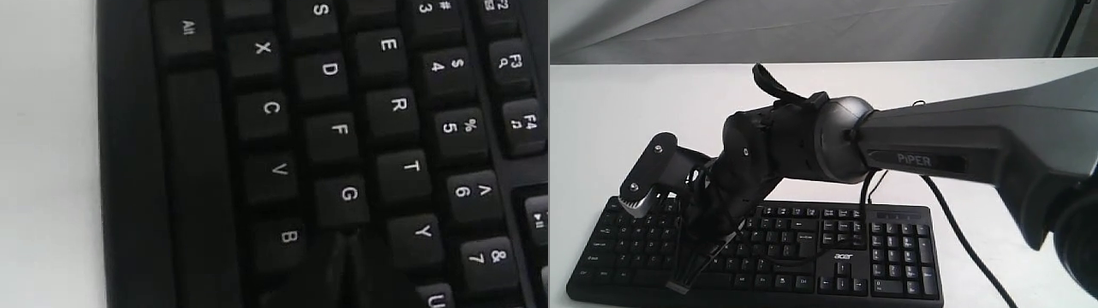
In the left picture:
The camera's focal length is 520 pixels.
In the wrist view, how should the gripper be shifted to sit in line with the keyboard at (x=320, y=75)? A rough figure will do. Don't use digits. left by one centimetre, up by four centimetres
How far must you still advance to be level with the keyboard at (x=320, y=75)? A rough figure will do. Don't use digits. five centimetres
